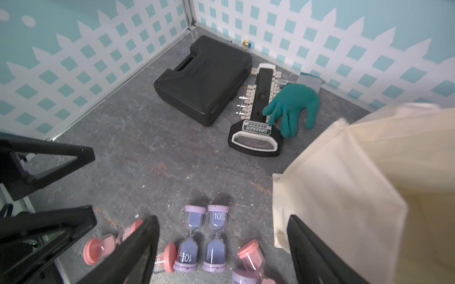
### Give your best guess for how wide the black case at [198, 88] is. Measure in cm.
23.6 centimeters

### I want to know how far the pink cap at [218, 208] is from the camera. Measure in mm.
306 millimeters

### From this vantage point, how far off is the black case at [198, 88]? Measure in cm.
41.3 centimeters

